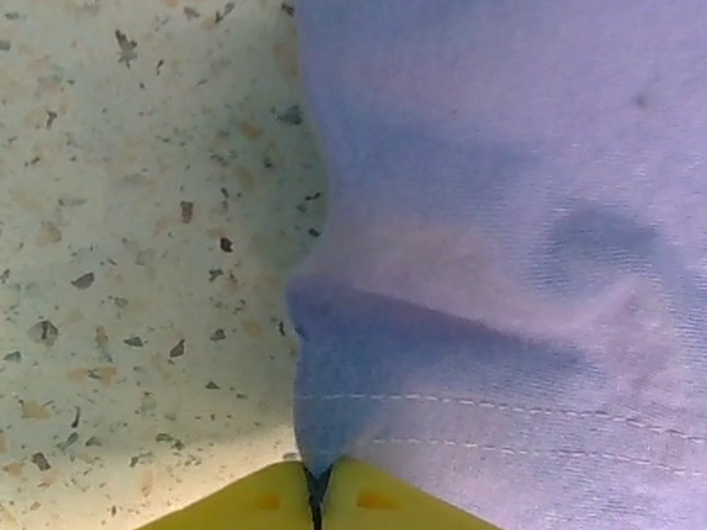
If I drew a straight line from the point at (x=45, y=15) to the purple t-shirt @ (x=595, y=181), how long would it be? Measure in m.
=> approx. 0.081 m
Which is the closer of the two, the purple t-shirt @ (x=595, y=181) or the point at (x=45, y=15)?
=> the point at (x=45, y=15)
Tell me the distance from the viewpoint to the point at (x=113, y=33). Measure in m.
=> approx. 0.088 m
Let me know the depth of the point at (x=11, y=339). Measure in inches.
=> approx. 3.7 in
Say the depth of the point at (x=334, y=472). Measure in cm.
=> approx. 8.6 cm
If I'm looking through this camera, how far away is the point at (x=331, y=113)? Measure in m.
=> approx. 0.096 m
